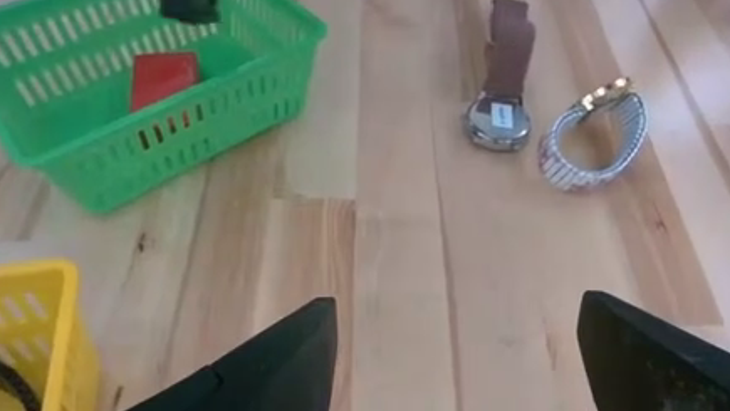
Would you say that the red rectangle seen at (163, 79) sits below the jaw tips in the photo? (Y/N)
N
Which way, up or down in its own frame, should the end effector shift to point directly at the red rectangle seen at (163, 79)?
up
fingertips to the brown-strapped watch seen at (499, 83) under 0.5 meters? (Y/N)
Y
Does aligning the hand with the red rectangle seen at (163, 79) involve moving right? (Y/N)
N
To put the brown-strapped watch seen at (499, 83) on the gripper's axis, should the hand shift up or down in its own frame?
up
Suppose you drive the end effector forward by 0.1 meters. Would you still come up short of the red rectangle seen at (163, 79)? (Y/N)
Y
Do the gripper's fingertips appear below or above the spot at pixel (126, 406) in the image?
above
